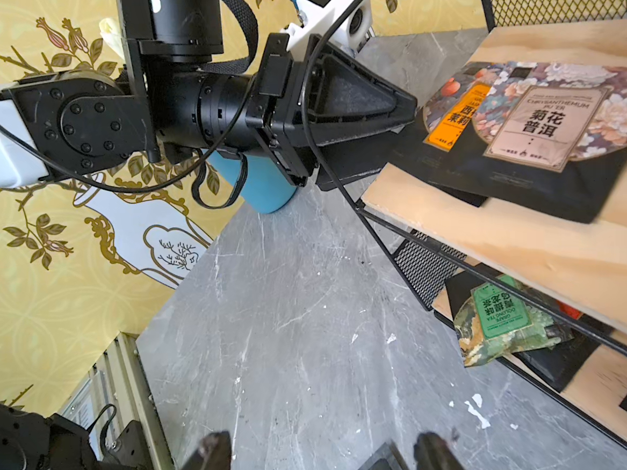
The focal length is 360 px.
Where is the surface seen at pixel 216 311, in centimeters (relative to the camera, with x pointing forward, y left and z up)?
(55.5, 14.9, -11.1)

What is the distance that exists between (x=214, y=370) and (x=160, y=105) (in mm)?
351

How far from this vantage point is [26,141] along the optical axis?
0.765 feet

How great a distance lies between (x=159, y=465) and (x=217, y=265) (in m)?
0.286

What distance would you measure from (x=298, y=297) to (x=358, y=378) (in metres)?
0.139

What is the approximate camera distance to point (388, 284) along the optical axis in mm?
400

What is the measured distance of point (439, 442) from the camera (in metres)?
0.086

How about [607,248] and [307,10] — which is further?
[307,10]

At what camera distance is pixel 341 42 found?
0.759ft

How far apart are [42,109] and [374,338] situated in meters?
0.324

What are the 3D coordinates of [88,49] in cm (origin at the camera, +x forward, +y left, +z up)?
(55.4, 33.8, 26.0)

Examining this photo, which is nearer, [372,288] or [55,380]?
[372,288]

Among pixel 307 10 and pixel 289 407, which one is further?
pixel 289 407

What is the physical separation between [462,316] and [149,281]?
0.592 metres

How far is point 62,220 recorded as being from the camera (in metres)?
0.591

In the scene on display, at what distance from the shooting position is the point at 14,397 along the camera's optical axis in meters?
0.640

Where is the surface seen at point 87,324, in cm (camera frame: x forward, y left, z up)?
(66.4, 41.7, -15.4)

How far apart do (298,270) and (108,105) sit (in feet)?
1.010

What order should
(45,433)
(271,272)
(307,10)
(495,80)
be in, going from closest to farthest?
(495,80), (307,10), (45,433), (271,272)

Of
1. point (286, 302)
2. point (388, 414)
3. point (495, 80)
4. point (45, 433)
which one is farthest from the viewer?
point (286, 302)

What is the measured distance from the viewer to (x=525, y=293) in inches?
6.09

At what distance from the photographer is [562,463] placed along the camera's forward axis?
240 millimetres

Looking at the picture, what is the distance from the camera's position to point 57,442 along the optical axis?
1.190ft
